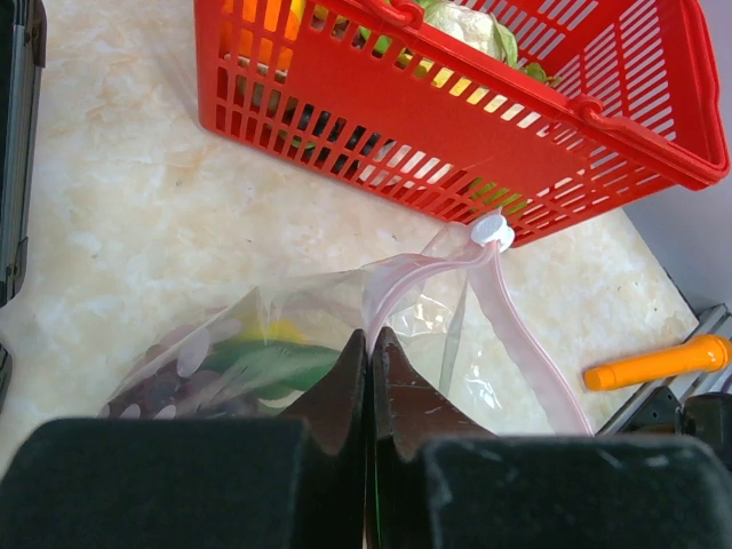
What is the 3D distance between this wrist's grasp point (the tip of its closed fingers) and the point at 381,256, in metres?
0.377

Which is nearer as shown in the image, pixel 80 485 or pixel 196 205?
pixel 80 485

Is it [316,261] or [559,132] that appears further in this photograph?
[316,261]

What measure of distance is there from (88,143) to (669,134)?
529 mm

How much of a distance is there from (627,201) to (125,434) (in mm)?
496

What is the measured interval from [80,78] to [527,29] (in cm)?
50.9

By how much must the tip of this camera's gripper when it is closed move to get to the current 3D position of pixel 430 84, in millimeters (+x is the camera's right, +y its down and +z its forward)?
(45, -160, 215)

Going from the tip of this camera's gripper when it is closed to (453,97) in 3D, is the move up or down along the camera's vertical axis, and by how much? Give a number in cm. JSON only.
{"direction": "up", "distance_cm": 15.4}

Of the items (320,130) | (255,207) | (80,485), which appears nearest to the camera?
(80,485)

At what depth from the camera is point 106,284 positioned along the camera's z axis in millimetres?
409

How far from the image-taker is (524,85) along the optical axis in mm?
335

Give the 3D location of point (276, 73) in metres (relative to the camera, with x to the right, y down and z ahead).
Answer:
(-0.072, -0.160, 0.395)

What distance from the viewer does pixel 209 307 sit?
43.5 cm

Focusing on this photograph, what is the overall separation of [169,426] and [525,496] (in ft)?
0.078

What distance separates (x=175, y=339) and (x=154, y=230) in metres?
0.106

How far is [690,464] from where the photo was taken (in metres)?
0.032

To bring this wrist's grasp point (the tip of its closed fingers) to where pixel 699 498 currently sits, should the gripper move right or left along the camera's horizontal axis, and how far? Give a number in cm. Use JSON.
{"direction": "right", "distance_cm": 1.8}

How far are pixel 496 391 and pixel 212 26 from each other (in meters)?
0.426

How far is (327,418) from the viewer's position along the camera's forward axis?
0.268 feet

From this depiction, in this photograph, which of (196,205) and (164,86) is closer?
(196,205)

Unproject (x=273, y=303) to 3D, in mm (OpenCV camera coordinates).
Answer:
(-79, 25, 428)

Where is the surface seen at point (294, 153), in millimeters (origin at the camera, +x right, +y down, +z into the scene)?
(-72, -122, 502)

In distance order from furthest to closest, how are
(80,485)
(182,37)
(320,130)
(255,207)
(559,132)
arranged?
1. (182,37)
2. (255,207)
3. (320,130)
4. (559,132)
5. (80,485)

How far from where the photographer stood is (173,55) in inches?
20.15

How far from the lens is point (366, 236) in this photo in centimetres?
52.5

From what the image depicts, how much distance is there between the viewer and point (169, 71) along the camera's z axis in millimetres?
504

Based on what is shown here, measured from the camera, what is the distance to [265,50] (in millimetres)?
374
